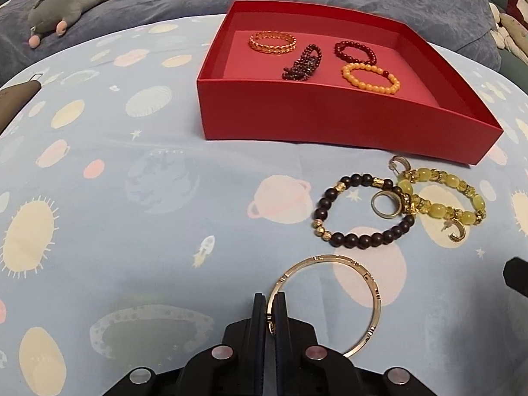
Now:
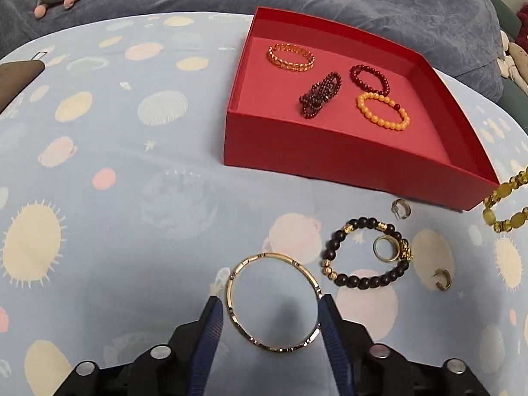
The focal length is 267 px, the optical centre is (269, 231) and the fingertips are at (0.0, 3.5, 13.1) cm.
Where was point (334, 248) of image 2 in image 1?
[325, 207]
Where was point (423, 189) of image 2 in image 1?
[421, 143]
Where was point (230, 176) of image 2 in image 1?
[212, 149]
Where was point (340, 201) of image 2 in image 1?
[330, 160]
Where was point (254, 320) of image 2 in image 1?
[242, 287]
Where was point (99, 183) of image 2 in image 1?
[89, 173]
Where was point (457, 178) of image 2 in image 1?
[456, 127]
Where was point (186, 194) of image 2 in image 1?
[169, 170]
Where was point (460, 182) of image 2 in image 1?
[460, 132]
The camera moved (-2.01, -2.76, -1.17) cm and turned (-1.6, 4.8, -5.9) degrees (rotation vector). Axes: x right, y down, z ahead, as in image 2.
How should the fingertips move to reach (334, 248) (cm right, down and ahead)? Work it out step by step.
In image 1: (325, 207)
Lens distortion: small
With the camera's turn undone = (325, 207) rotated by (1.6, -4.8, 5.9) degrees = (305, 205)
Disparity in y = 205 - 248 = -43 px
Pixels from centre = 205 - 231 = -26 px
Depth = (focal length * move down - pixels from centre * move ahead) / disparity = (267 * (-2.76) - (-26) * (-1.17)) / (-43) = (-736.92 - 30.42) / (-43) = -767.34 / (-43) = 17.8 cm
Right of the camera = (x - centre x) * depth / focal length = (334 - 269) * 17.8 / 267 = 4.3 cm
Down from the camera = (y - centre y) * depth / focal length = (248 - 231) * 17.8 / 267 = 1.1 cm
From the fingertips = (right, down, depth) - fingertips = (4.3, 1.1, 17.8) - (0.0, 3.5, 13.1) = (4.3, -2.4, 4.7) cm
Is that point where the fingertips would close? no
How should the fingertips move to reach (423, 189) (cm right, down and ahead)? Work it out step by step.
In image 1: (421, 143)
Lens distortion: too large to triangulate
Estimated depth ~ 19.3 cm
Right of the camera ~ 12.8 cm
Down from the camera ~ -3.5 cm
From the fingertips = (right, down, depth) - fingertips = (12.8, -3.5, 19.3) - (0.0, 3.5, 13.1) = (12.8, -7.0, 6.2) cm
Is that point where the fingertips would close? no
